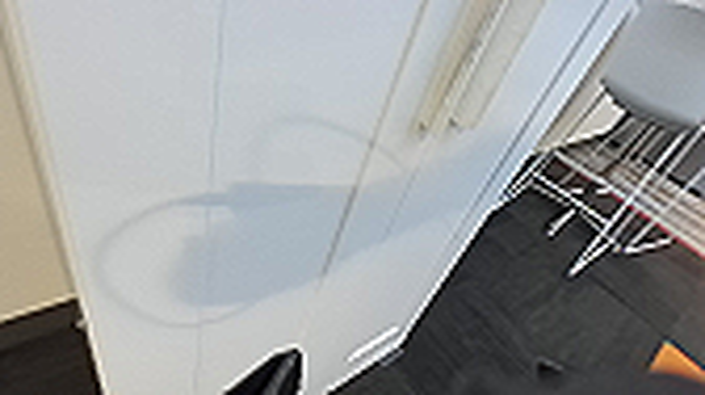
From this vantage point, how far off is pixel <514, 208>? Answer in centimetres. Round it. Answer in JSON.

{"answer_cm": 208}

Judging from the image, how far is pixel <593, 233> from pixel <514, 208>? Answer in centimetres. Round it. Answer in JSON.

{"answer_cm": 46}

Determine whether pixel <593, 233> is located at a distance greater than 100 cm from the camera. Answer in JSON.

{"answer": true}

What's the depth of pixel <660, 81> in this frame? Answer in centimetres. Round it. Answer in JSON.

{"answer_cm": 158}

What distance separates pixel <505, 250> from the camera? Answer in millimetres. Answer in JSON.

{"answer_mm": 1788}

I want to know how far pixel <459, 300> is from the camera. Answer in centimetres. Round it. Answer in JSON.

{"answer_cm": 147}

